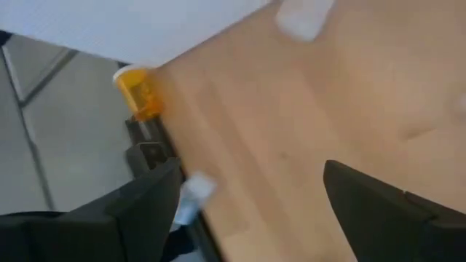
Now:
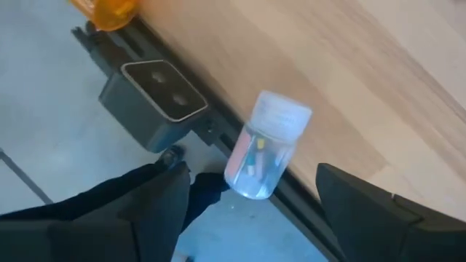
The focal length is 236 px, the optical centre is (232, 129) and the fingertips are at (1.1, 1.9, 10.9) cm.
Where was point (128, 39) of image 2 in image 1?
[148, 126]
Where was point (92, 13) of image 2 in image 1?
[136, 113]
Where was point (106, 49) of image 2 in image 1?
[135, 131]
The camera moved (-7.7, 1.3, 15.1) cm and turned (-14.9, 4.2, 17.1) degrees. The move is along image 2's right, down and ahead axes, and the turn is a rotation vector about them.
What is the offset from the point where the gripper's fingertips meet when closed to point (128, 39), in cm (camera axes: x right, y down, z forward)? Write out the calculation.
In image 1: (148, 126)
Lens distortion: small
Without the rotation = (148, 126) rotated by (14.9, -4.2, -17.1) degrees = (119, 92)
Shift in y = 92 - 39 = 53 px
Pixels from centre = 92 - 129 = -37 px
Depth = (focal length * move down - pixels from centre * move ahead) / shift = (236 * 1.3 - (-37) * 15.1) / 53 = (306.8 - (-558.7)) / 53 = 865.5 / 53 = 16.3 cm
Right of the camera = (x - centre x) * depth / focal length = (128 - 232) * 16.3 / 236 = -7.2 cm
Down from the camera = (y - centre y) * depth / focal length = (39 - 129) * 16.3 / 236 = -6.2 cm
From the fingertips = (right, down, depth) - fingertips = (-7.2, -6.2, 16.3) - (1.1, 1.9, 10.9) = (-8.3, -8.1, 5.4) cm
Between the fingers? no
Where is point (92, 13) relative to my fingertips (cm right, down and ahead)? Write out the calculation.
In image 1: (136, 113)
Lens distortion: small
Without the rotation = (136, 113) rotated by (14.9, -4.2, -17.1) degrees = (101, 83)
Shift in y = 83 - 13 = 70 px
Pixels from centre = 83 - 129 = -46 px
Depth = (focal length * move down - pixels from centre * move ahead) / shift = (236 * 1.3 - (-46) * 15.1) / 70 = (306.8 - (-694.6)) / 70 = 1001.4 / 70 = 14.3 cm
Right of the camera = (x - centre x) * depth / focal length = (92 - 232) * 14.3 / 236 = -8.5 cm
Down from the camera = (y - centre y) * depth / focal length = (13 - 129) * 14.3 / 236 = -7.0 cm
From the fingertips = (right, down, depth) - fingertips = (-8.5, -7.0, 14.3) - (1.1, 1.9, 10.9) = (-9.6, -8.9, 3.4) cm
Between the fingers? no
